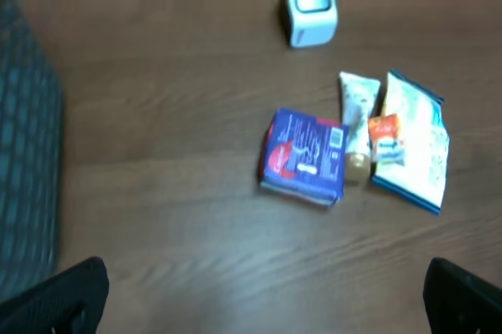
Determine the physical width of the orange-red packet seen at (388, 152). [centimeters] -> 4.5 cm
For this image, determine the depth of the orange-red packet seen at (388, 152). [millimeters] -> 455 mm
